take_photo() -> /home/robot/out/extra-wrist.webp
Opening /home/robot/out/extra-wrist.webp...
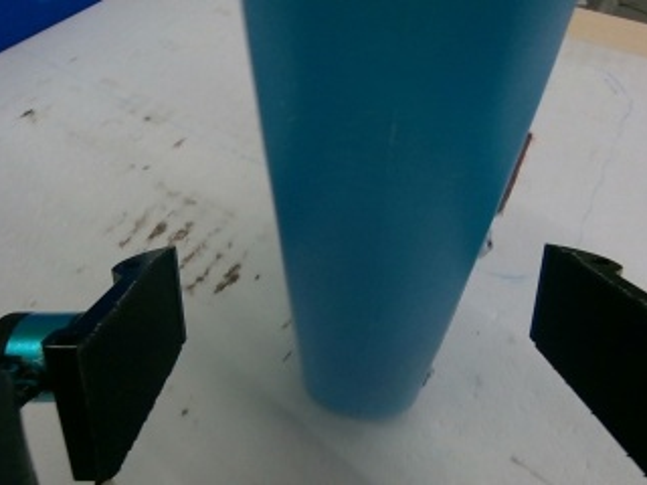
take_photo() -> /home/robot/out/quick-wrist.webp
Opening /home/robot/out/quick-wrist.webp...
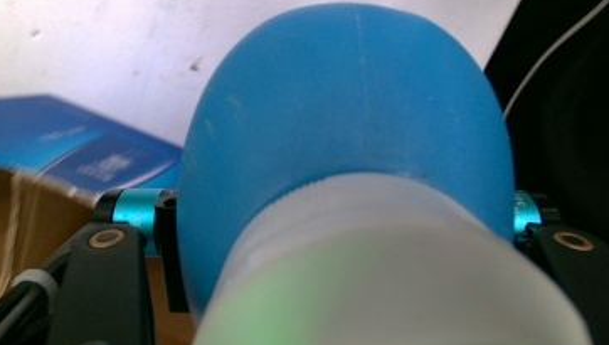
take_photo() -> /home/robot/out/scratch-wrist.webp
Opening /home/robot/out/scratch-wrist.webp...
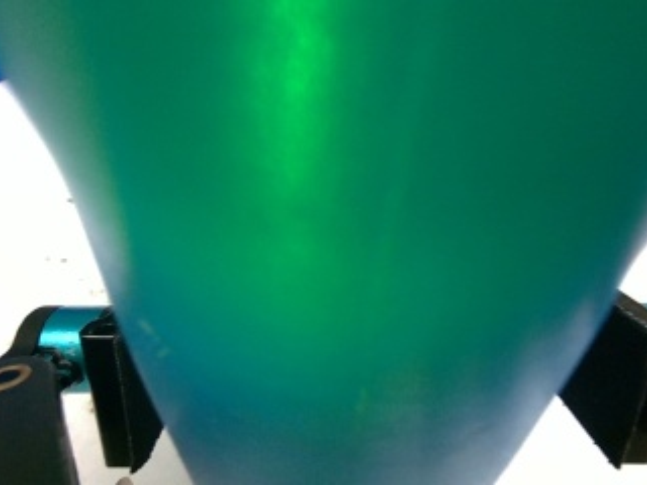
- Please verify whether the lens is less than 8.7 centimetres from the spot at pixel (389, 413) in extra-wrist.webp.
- no
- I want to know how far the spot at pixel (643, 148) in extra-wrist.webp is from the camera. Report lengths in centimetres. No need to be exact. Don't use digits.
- twenty-three centimetres
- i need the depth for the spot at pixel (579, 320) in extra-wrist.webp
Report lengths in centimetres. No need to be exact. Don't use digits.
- nine centimetres
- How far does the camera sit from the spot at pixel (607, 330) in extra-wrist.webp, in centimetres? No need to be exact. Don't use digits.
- eight centimetres
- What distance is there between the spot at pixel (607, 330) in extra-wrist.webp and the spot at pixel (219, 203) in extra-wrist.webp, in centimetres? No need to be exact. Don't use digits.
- seventeen centimetres
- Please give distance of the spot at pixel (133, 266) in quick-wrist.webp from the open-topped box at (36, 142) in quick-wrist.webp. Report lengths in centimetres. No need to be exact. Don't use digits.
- twenty-three centimetres
